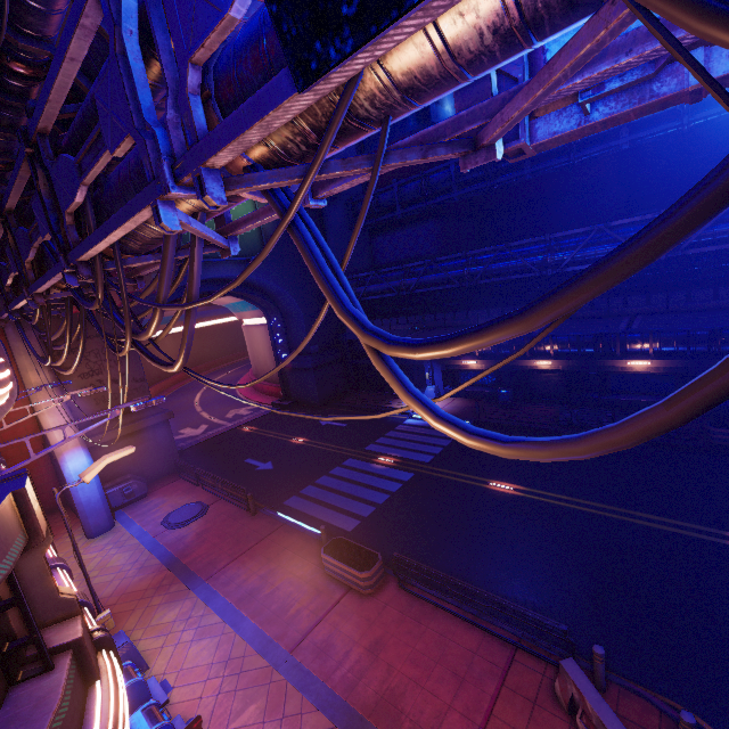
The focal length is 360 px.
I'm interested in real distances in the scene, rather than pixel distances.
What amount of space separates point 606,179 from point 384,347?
34785 millimetres

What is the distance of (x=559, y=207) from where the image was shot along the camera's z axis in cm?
3033

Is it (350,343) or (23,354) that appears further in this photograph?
(350,343)

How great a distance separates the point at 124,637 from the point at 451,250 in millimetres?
30332

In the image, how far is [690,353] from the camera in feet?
64.8

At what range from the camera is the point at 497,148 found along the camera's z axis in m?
3.56

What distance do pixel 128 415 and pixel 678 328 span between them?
2846 centimetres

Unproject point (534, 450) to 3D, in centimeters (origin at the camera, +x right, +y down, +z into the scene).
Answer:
(143, 72, 306)

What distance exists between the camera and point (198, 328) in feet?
212

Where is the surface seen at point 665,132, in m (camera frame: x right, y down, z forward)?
(16.13, -12.41, 19.52)

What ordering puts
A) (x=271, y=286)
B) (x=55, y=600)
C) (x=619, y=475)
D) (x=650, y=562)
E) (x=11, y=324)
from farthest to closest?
(x=271, y=286), (x=11, y=324), (x=619, y=475), (x=650, y=562), (x=55, y=600)

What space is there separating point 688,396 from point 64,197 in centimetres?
881

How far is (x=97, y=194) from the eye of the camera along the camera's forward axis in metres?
6.61

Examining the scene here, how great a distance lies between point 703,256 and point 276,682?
2563 centimetres

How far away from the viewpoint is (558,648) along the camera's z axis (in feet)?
27.9

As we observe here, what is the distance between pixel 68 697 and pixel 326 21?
7.23 meters

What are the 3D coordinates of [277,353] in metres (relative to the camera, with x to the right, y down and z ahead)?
(-8.46, -1.05, 35.41)

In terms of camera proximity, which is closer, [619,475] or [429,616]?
[429,616]

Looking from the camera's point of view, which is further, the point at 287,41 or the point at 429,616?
the point at 429,616

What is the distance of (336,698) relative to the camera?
8711 millimetres

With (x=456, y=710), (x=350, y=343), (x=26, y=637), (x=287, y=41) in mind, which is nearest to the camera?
(x=287, y=41)

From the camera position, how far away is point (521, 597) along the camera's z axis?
10.8 metres

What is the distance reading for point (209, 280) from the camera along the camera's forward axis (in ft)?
92.1
